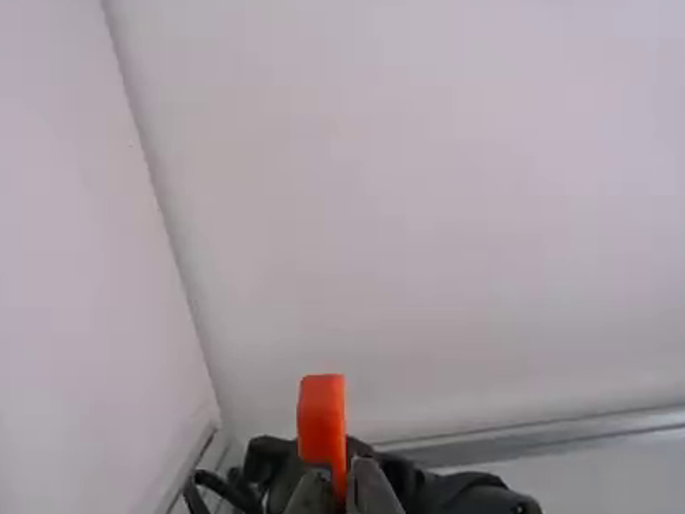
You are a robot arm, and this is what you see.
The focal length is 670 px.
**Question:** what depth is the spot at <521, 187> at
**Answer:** About 88.4cm.

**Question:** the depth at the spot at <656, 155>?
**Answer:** Around 84.5cm.

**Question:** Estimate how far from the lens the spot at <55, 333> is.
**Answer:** Maybe 67.3cm.

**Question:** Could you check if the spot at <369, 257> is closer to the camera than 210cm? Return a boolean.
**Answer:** True

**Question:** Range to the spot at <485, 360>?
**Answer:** 96.5cm from the camera.

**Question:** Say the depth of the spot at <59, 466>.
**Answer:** Close to 63.8cm.

